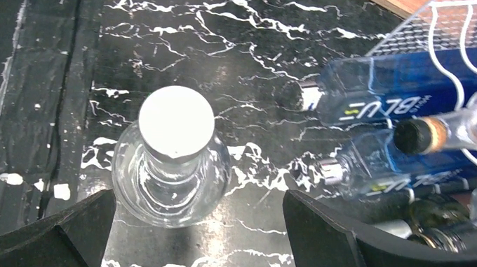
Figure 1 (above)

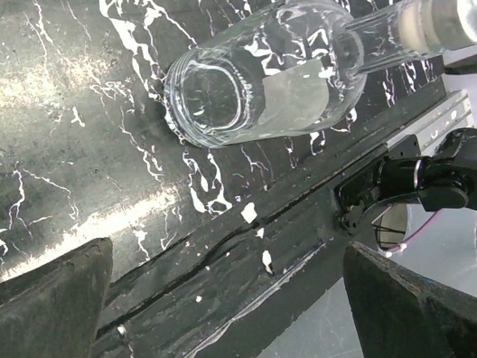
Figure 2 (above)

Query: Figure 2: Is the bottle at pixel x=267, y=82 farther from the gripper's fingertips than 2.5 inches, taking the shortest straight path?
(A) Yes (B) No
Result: A
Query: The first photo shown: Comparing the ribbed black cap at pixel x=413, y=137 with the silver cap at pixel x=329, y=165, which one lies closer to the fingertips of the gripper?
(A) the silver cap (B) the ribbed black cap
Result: B
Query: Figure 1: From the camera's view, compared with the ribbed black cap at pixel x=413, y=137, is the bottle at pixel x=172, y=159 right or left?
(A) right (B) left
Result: B
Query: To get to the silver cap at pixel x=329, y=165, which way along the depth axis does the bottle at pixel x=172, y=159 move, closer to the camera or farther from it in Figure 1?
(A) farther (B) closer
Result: A
